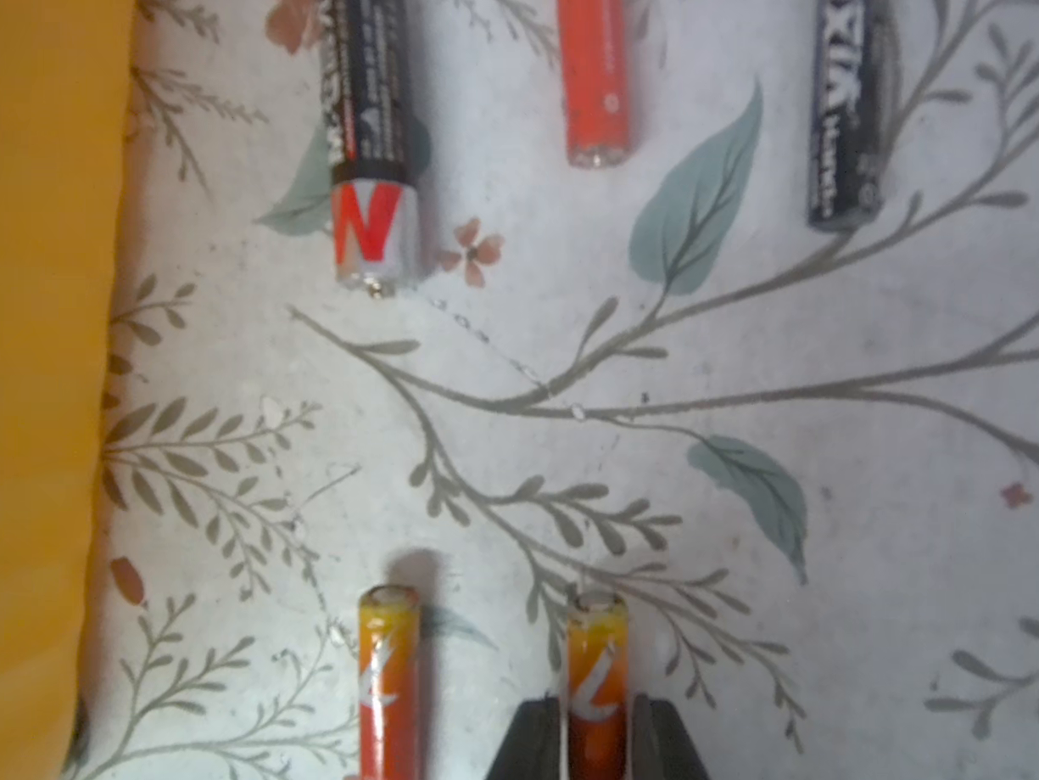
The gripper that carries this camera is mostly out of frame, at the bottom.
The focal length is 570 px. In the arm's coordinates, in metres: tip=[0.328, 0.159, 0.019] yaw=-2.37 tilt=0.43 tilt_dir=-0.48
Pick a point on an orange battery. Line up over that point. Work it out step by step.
Orange battery: pixel (595, 653)
Going straight down, the gripper lands at: (598, 737)
Error right in the image ~ 0.000 m
Error up in the image ~ 0.016 m
Image right, in the arm's axes = (cos(yaw), sin(yaw)) = (cos(-2.37), sin(-2.37)) = (-0.717, -0.697)
Image up, in the arm's axes = (-sin(yaw), cos(yaw)) = (0.697, -0.717)
Move = error right * image right + error up * image up = 0.000 * (-0.717, -0.697) + 0.016 * (0.697, -0.717) = (0.011, -0.011) m
Goal = tip + move = (0.328, 0.159) + (0.011, -0.011) = (0.339, 0.148) m
Length of the move = sqrt(0.011**2 + (-0.011)**2) = 0.016 m
Already lined up (within 0.02 m)? 0.016 < 0.02, so yes
